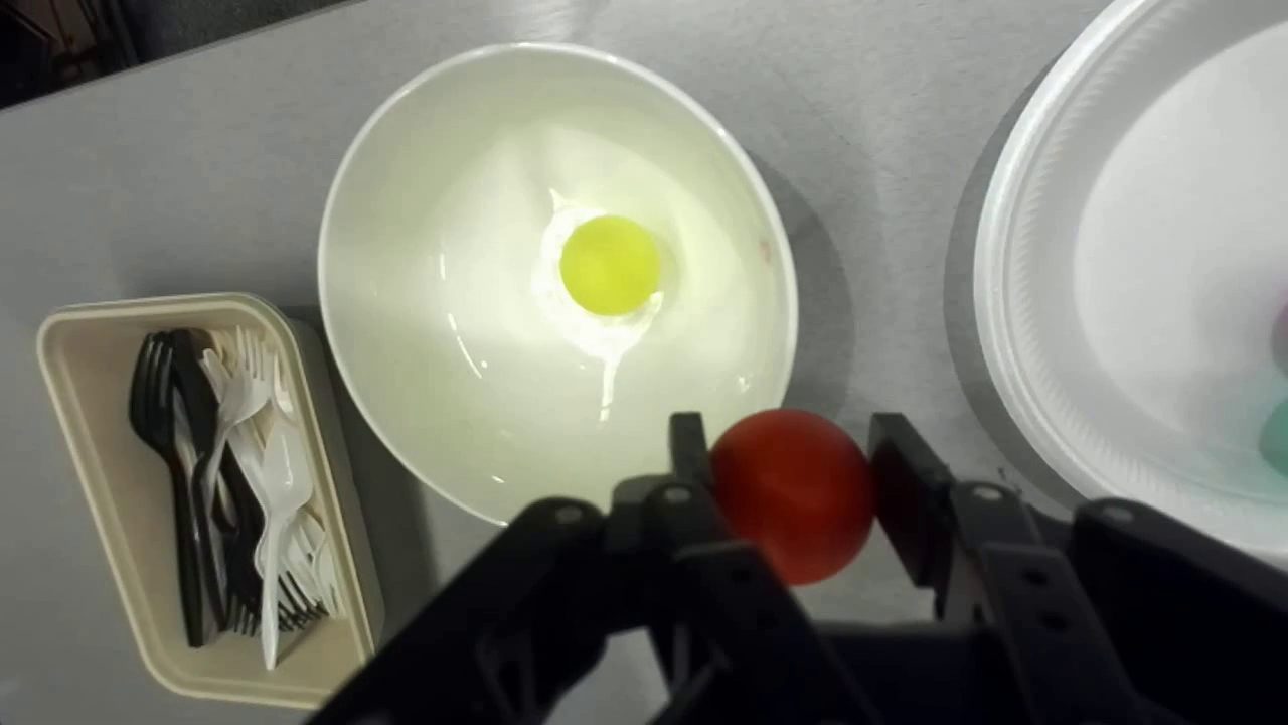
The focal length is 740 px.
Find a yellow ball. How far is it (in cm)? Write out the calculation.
Pixel: (610, 266)
Opposite edges: (558, 266), (660, 266)
Apparent span = 660 − 558 = 102 px
Real span ≈ 4.0 cm
Distance = focal length × real span ÷ apparent span = 740 × 4.0 ÷ 102 = 29.0 cm
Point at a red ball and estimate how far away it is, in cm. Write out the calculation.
Pixel: (796, 504)
Opposite edges: (733, 426), (858, 551)
Apparent span = √((858 − 733)² + (551 − 426)²) = 177 px
Real span ≈ 3.8 cm
Distance = focal length × real span ÷ apparent span = 740 × 3.8 ÷ 177 = 15.9 cm
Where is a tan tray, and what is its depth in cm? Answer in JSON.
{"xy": [130, 544], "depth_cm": 40.4}
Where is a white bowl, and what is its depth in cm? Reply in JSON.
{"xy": [452, 253], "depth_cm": 32.2}
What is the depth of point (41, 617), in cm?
51.6
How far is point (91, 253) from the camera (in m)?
0.405
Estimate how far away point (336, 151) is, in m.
0.346
